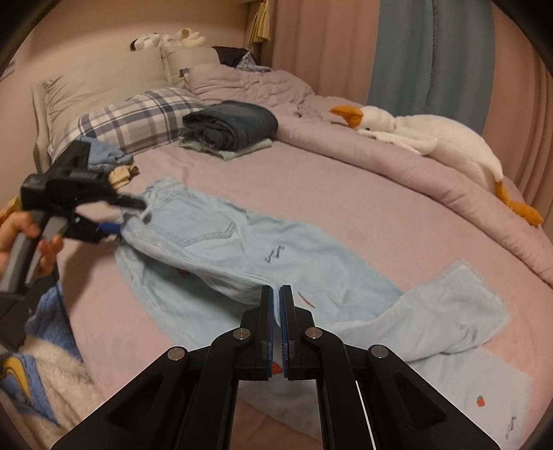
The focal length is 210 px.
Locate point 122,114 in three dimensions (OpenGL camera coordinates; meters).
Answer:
(-0.474, 0.382, -0.459)

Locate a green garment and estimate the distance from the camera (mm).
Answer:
[231,154], 503 mm

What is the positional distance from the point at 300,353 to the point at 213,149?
0.530 metres

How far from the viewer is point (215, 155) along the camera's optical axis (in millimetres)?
517

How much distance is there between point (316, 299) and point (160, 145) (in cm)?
67.3

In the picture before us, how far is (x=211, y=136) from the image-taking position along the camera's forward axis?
1.563ft

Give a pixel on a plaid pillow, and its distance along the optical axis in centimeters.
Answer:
[135,121], 48.6 centimeters

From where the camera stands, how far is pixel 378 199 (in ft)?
1.303

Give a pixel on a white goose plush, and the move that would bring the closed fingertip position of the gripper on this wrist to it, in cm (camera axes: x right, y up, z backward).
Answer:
(432, 142), offset (49.0, 33.2, -35.6)

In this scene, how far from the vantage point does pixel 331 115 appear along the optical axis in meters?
0.796

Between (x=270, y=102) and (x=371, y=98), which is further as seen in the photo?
(x=371, y=98)

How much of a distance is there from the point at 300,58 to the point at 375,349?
1.653 metres

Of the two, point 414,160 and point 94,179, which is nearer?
point 94,179

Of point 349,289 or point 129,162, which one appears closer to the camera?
point 349,289

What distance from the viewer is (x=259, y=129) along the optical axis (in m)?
0.525

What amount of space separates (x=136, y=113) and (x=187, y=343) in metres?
0.684

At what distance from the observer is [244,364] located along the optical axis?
2.62 inches

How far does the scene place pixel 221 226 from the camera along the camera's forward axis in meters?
0.251

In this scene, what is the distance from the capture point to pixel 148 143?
553 millimetres

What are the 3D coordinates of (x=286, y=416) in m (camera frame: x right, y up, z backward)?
(0.009, -0.138, -0.123)
